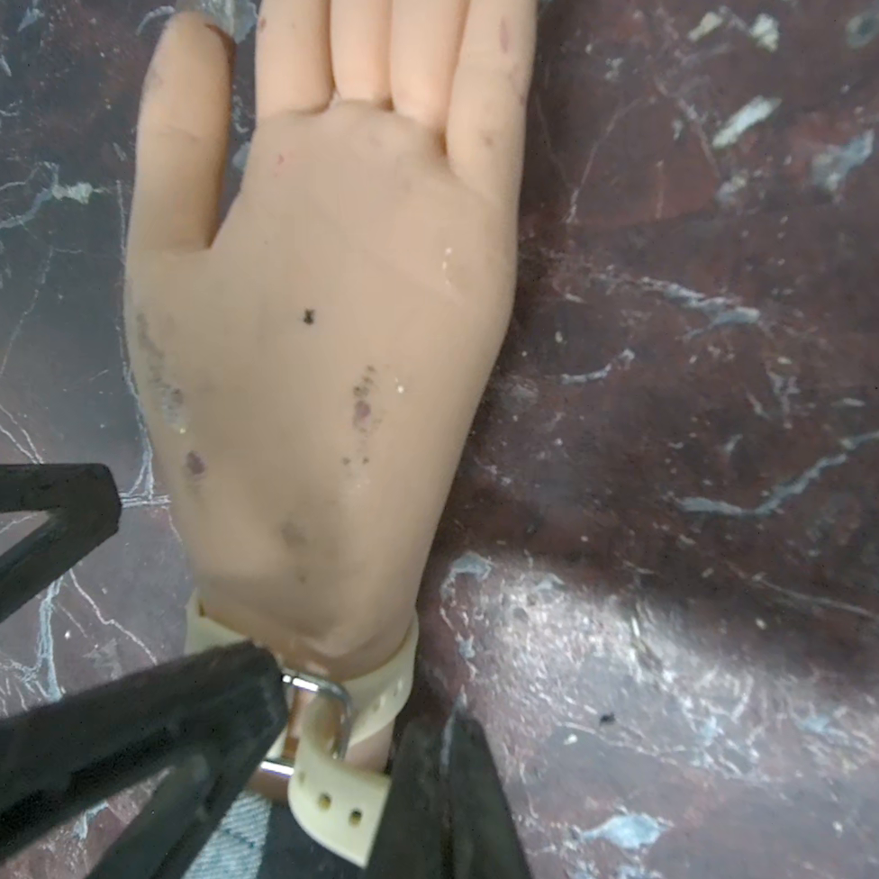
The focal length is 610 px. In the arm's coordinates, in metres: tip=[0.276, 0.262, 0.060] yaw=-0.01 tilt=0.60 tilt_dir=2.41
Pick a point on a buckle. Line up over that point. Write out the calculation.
Buckle: at (325, 690)
Where the gripper would land: (542, 625)
Error right in the image ≈ -0.029 m
Error up in the image ≈ -0.001 m
Image right, in the arm's axes = (cos(yaw), sin(yaw)) = (cos(-0.01), sin(-0.01)) = (1.000, -0.010)
Image up, in the arm's axes = (-sin(yaw), cos(yaw)) = (0.010, 1.000)
Move = error right × image right + error up × image up = -0.029 × (1.000, -0.010) + (-0.001) × (0.010, 1.000) = (-0.029, -0.001) m
Target = tip + move = (0.276, 0.262) + (-0.029, -0.001) = (0.247, 0.261) m
Distance to move = √((-0.029)² + (-0.001)²) = 0.029 m
Lined up already (within 0.02 m)? 0.029 ≥ 0.02, so no
